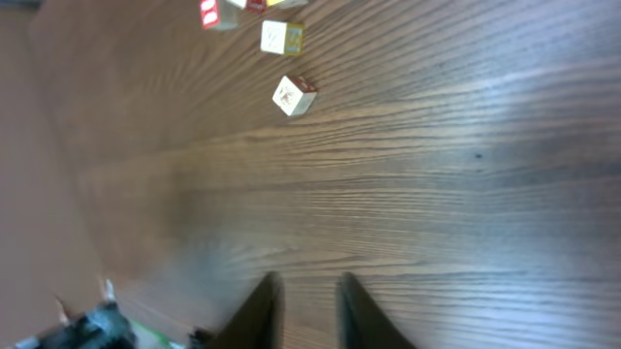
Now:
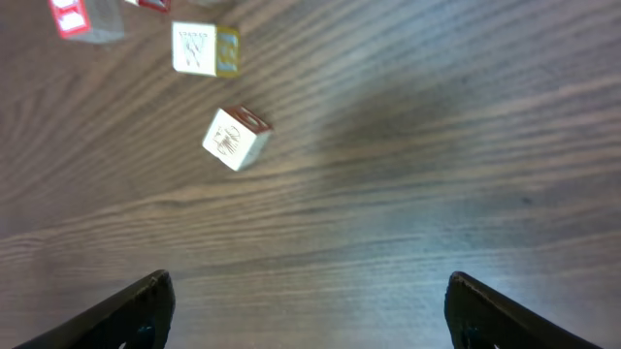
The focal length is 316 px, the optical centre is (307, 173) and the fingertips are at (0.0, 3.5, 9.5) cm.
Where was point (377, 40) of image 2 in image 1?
[387, 35]
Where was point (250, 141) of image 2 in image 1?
[299, 97]
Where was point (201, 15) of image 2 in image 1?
[282, 14]
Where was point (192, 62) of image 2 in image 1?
[271, 46]
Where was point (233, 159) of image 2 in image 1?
[288, 108]
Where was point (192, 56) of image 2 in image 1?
[272, 42]
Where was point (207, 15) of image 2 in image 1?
[285, 15]
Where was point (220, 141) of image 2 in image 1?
[282, 96]
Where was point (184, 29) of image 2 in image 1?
[269, 25]
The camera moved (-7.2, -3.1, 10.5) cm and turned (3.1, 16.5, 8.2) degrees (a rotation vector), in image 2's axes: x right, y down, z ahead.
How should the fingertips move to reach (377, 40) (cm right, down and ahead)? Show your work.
Same point in image 1: (387, 35)
Lens distortion: small
Corrected for the turn = (387, 35) rotated by (-3.1, -16.5, -8.2) degrees = (276, 54)
Shift in x = 276 − 377 = -101 px
Pixels from centre = 276 − 307 = -31 px
Depth = (focal length × move right − pixels from centre × move ahead) / shift = (316 × (-7.2) − (-31) × 10.5) / (-101) = (-2275.2 − (-325.5)) / (-101) = -1949.7 / (-101) = 19.3 cm
Right of the camera = (x − centre x) × depth / focal length = (377 − 307) × 19.3 / 316 = 4.3 cm
Down from the camera = (y − centre y) × depth / focal length = (40 − 173) × 19.3 / 316 = -8.1 cm
From the fingertips = (right, down, depth) − fingertips = (4.3, -8.1, 19.3) − (0.0, 3.5, 9.5) = (4.3, -11.6, 9.8) cm
Would closing now pinch that exact spot? no
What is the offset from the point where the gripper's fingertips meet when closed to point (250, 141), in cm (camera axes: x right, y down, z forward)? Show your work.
Same point in image 1: (299, 97)
Lens distortion: small
Corrected for the turn = (299, 97) rotated by (-3.1, -16.5, -8.2) degrees = (195, 120)
Shift in x = 195 − 250 = -55 px
Pixels from centre = 195 − 307 = -112 px
Depth = (focal length × move right − pixels from centre × move ahead) / shift = (316 × (-7.2) − (-112) × 10.5) / (-55) = (-2275.2 − (-1176)) / (-55) = -1099.2 / (-55) = 20.0 cm
Right of the camera = (x − centre x) × depth / focal length = (250 − 307) × 20.0 / 316 = -3.6 cm
Down from the camera = (y − centre y) × depth / focal length = (141 − 173) × 20.0 / 316 = -2.0 cm
From the fingertips = (right, down, depth) − fingertips = (-3.6, -2.0, 20.0) − (0.0, 3.5, 9.5) = (-3.6, -5.5, 10.5) cm
Would closing now pinch that exact spot? no
